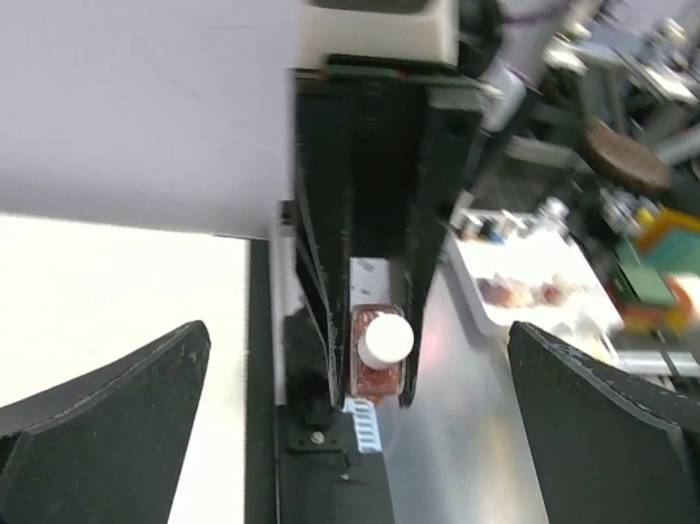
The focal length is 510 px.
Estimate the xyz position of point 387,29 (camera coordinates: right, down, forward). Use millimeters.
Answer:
(13, -83, 184)

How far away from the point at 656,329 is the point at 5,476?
2.611 meters

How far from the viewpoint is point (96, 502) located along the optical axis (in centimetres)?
8.9

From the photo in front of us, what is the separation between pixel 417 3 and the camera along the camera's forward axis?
0.170 m

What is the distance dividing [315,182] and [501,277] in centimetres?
70.5

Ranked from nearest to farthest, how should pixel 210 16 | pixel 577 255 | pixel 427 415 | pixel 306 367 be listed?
pixel 306 367 < pixel 210 16 < pixel 427 415 < pixel 577 255

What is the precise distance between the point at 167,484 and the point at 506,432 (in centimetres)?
66.8

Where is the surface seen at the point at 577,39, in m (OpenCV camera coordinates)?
(0.969, -0.948, 2.153)

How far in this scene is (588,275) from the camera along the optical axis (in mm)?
902

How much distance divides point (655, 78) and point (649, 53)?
0.585 feet

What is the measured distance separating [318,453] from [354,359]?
455 millimetres

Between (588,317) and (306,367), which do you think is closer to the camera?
(306,367)

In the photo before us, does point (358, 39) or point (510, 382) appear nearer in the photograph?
point (358, 39)

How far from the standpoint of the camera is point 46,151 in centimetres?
72.0

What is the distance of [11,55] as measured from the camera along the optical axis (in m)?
0.625

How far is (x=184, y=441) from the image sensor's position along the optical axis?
0.131 m

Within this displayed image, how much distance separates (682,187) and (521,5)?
267.9cm

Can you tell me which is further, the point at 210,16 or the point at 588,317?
the point at 588,317

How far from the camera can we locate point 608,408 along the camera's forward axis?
3.48 inches

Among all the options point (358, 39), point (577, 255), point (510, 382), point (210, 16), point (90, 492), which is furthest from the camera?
point (577, 255)

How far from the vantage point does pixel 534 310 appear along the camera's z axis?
856 millimetres

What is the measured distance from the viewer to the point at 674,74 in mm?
2036

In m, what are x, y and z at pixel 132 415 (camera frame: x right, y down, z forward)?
(-0.044, 0.031, 0.103)
